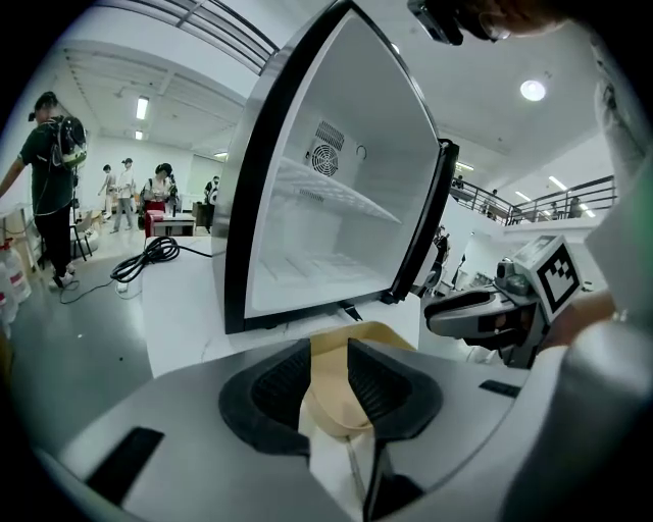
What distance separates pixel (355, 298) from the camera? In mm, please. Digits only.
294
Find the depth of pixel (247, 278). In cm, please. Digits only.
13.6
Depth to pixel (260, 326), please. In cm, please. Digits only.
17.4
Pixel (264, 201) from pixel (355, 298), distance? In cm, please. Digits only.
23.8
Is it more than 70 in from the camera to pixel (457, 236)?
yes
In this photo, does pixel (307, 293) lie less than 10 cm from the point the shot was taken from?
no
